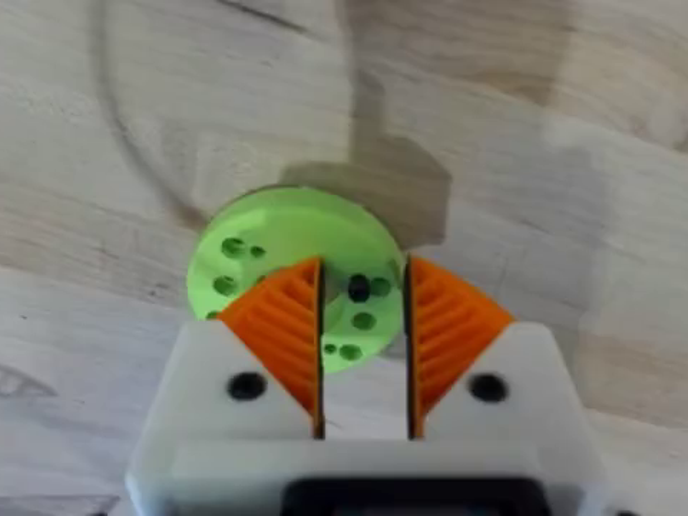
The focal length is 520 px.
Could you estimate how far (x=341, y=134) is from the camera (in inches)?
7.55

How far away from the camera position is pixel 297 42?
17.4cm

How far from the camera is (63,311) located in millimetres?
248

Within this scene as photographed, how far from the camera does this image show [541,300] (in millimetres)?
233

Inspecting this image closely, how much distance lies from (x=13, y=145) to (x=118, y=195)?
4.1 cm

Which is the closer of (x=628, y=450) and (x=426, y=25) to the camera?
(x=426, y=25)

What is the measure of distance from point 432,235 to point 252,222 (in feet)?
0.24

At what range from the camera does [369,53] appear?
0.574 feet

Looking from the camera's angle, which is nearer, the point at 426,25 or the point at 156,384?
the point at 426,25

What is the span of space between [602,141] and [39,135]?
0.21 m

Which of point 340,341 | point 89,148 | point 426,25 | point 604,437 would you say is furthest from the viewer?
point 604,437

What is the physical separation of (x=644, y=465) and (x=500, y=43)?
0.852ft

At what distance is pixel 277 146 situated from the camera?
0.642 feet

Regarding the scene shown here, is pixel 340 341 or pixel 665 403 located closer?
pixel 340 341

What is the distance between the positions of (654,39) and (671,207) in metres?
0.07

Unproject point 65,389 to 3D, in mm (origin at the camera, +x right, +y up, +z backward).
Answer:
(-147, -69, -280)

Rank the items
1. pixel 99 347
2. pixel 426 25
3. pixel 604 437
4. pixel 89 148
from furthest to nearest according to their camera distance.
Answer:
pixel 604 437, pixel 99 347, pixel 89 148, pixel 426 25

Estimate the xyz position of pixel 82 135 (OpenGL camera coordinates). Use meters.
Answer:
(-0.097, 0.046, -0.196)

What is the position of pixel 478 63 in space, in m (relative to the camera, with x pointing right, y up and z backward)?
(0.045, 0.066, -0.175)

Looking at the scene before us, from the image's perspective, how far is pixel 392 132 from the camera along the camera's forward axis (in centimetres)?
19.0

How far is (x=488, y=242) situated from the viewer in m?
0.22

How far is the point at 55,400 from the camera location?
28.6 cm
